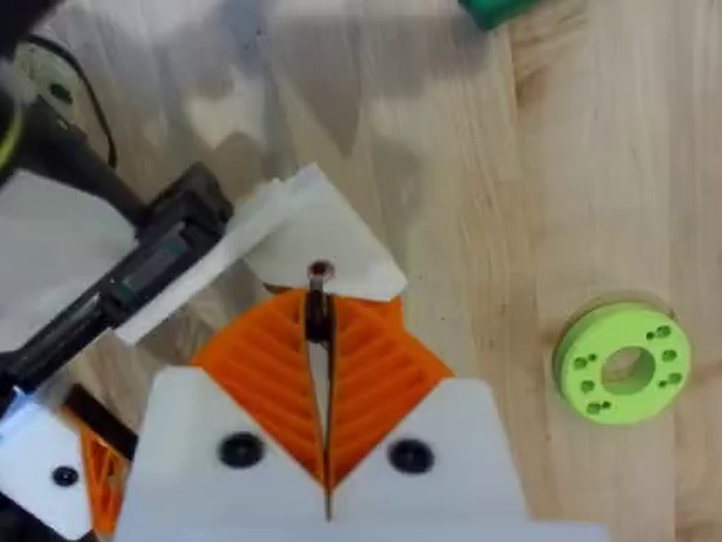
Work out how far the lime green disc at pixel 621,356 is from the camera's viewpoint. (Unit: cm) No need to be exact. about 44 cm
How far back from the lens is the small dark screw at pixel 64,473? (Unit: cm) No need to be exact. about 24 cm
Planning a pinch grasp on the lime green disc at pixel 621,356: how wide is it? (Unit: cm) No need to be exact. about 9 cm
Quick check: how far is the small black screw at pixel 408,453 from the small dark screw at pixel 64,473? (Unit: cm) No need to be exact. about 16 cm
